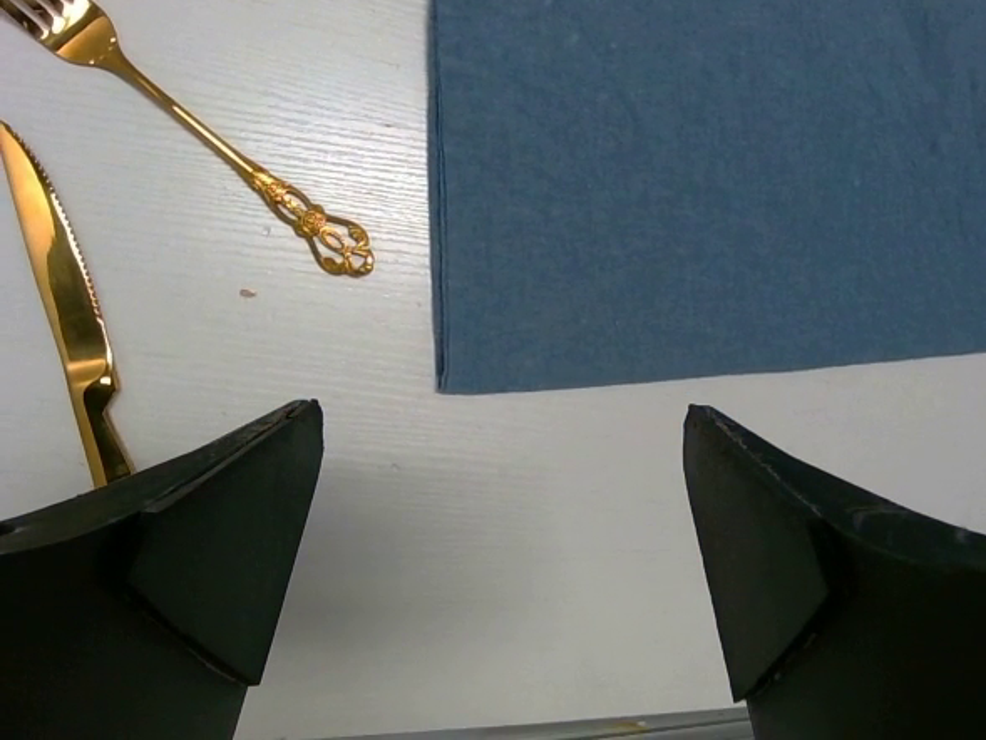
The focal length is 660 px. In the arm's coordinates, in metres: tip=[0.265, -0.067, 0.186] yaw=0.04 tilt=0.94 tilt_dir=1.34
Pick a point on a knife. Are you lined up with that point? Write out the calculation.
Knife: at (57, 262)
Where the gripper would land if lowered vertically: (389, 382)
Gap right in the picture ≈ -0.137 m
Gap up in the picture ≈ 0.053 m
Picture right, in the arm's axes = (cos(yaw), sin(yaw)) = (cos(0.04), sin(0.04)) = (0.999, 0.040)
Picture up, in the arm's axes = (-sin(yaw), cos(yaw)) = (-0.040, 0.999)
Move = gap right × picture right + gap up × picture up = -0.137 × (0.999, 0.040) + 0.053 × (-0.040, 0.999) = (-0.139, 0.047) m
Target = tip + move = (0.265, -0.067) + (-0.139, 0.047) = (0.126, -0.020) m
Length of the move = √((-0.139)² + 0.047²) = 0.147 m
Lined up (within 0.02 m)? 0.147 ≥ 0.02, so no
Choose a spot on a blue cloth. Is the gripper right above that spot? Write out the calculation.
Blue cloth: at (724, 154)
Where the gripper would land if lowered vertically: (389, 382)
Gap right in the picture ≈ 0.181 m
Gap up in the picture ≈ 0.123 m
Picture right, in the arm's axes = (cos(yaw), sin(yaw)) = (cos(0.04), sin(0.04)) = (0.999, 0.040)
Picture up, in the arm's axes = (-sin(yaw), cos(yaw)) = (-0.040, 0.999)
Move = gap right × picture right + gap up × picture up = 0.181 × (0.999, 0.040) + 0.123 × (-0.040, 0.999) = (0.176, 0.130) m
Target = tip + move = (0.265, -0.067) + (0.176, 0.130) = (0.441, 0.063) m
Length of the move = √(0.176² + 0.130²) = 0.219 m
Lined up (within 0.02 m)? 0.219 ≥ 0.02, so no
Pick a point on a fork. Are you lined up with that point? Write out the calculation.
Fork: at (42, 2)
Where the gripper would land if lowered vertically: (389, 382)
Gap right in the picture ≈ -0.140 m
Gap up in the picture ≈ 0.156 m
Picture right, in the arm's axes = (cos(yaw), sin(yaw)) = (cos(0.04), sin(0.04)) = (0.999, 0.040)
Picture up, in the arm's axes = (-sin(yaw), cos(yaw)) = (-0.040, 0.999)
Move = gap right × picture right + gap up × picture up = -0.140 × (0.999, 0.040) + 0.156 × (-0.040, 0.999) = (-0.146, 0.150) m
Target = tip + move = (0.265, -0.067) + (-0.146, 0.150) = (0.119, 0.083) m
Length of the move = √((-0.146)² + 0.150²) = 0.209 m
Lined up (within 0.02 m)? 0.209 ≥ 0.02, so no
